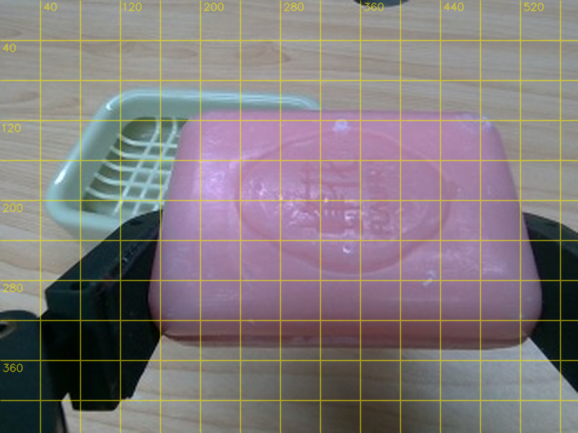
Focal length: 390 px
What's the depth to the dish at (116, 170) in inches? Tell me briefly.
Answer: About 8.0 inches.
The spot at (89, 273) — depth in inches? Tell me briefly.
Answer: Looks like 2.7 inches.
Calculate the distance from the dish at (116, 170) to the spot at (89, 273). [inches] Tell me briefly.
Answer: roughly 5.8 inches
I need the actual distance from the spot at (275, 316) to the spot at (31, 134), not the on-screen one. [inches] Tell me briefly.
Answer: Somewhere around 10.0 inches.
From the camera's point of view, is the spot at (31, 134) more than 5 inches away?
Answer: yep
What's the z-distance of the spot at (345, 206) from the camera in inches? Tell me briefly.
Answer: That's 2.9 inches.
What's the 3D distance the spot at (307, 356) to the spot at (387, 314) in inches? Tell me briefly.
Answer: I'd say 3.8 inches.
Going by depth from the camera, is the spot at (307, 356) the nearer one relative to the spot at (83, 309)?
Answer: nope
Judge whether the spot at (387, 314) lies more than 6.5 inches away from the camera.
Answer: nope
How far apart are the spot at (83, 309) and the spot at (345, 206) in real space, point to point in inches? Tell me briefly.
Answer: Looks like 1.9 inches.
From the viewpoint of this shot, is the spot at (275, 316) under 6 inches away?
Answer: yep
